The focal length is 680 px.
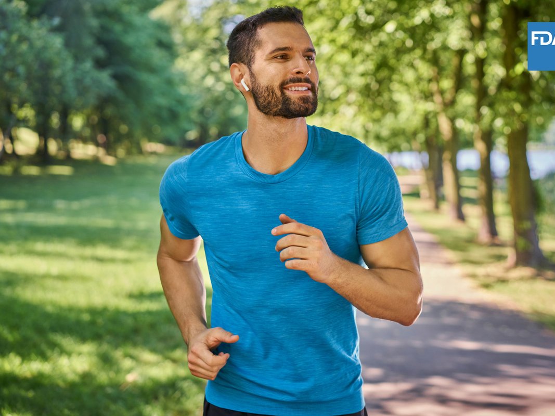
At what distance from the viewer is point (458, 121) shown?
49.7 feet

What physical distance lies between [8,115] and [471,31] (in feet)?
68.0

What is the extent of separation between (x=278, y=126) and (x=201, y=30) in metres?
22.8

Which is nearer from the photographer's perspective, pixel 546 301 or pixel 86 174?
pixel 546 301

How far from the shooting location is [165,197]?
2.72 meters

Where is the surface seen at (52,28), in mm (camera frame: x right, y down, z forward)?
(-10758, -8586, 32687)

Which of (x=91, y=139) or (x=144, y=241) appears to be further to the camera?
(x=91, y=139)

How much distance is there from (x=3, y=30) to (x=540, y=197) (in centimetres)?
1052

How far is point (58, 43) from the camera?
22.8 meters

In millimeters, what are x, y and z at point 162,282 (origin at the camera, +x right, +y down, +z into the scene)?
(-496, 321, 2935)

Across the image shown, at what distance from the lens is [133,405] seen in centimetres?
539

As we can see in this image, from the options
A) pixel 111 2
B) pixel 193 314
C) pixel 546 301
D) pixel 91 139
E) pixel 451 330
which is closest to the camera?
pixel 193 314

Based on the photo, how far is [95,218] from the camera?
62.6 ft

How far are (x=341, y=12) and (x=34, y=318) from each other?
6845 millimetres

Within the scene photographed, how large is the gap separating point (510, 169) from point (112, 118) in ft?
124

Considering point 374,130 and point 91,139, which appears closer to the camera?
point 374,130

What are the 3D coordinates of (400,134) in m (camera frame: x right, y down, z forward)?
(5.00, -2.97, 27.57)

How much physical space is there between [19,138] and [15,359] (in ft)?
167

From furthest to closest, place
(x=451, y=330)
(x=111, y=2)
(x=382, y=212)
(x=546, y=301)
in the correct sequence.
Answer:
1. (x=111, y=2)
2. (x=546, y=301)
3. (x=451, y=330)
4. (x=382, y=212)

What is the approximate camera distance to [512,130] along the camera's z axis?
40.5ft

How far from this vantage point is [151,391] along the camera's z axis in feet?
18.8

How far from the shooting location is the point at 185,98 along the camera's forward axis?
157 feet

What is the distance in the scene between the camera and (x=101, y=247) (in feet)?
44.7
